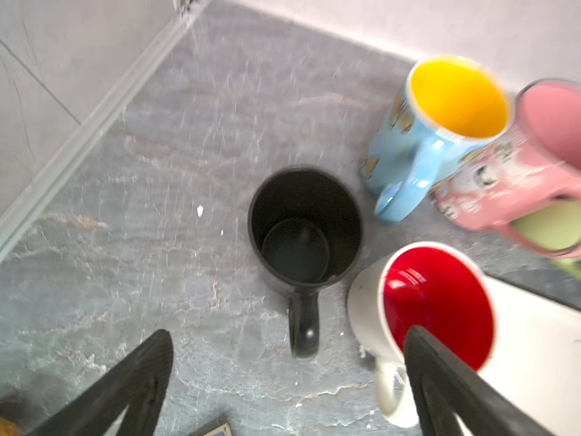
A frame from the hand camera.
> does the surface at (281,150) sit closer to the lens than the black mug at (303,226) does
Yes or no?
no
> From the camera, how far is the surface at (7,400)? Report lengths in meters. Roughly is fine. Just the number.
0.20
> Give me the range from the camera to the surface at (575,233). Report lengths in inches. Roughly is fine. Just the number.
7
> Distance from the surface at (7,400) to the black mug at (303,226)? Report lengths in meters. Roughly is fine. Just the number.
0.28
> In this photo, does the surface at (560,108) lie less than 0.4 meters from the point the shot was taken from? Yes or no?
yes
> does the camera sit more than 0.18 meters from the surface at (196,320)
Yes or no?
yes
